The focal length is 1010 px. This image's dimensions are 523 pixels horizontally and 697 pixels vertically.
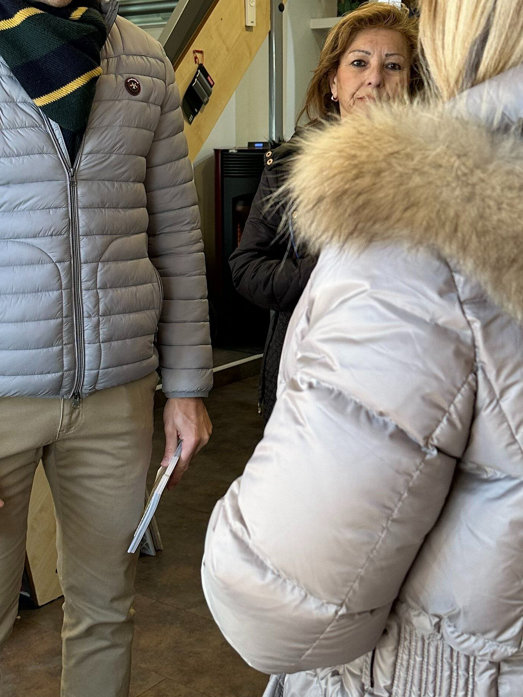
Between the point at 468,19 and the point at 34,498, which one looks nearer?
the point at 468,19

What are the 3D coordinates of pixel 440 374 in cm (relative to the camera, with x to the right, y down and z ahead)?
(13, 2, 74)

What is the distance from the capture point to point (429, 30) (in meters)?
0.84

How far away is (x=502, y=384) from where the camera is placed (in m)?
0.74

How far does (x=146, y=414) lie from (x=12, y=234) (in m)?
0.43

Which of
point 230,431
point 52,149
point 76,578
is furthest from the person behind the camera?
point 230,431

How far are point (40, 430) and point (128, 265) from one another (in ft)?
1.04

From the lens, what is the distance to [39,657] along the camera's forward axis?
107 inches

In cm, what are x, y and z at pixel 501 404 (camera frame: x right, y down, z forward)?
(17, 4, 74)

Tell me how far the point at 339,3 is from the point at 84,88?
222 inches

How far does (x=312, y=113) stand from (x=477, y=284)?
6.08 ft

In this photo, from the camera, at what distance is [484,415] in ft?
2.46

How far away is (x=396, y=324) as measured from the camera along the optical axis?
0.74 meters

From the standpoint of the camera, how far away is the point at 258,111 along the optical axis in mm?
7019

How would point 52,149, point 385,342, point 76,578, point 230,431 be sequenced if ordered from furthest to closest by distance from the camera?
point 230,431
point 76,578
point 52,149
point 385,342

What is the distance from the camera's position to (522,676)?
0.84 m

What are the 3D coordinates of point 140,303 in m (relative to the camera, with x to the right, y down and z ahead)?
(-0.21, -0.08, 1.75)

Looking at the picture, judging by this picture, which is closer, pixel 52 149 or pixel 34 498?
pixel 52 149

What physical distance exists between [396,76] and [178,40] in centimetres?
123

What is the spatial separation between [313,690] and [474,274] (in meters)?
0.46

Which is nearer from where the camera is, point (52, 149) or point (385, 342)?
point (385, 342)

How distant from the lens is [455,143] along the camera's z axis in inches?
29.2

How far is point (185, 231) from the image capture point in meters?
1.91
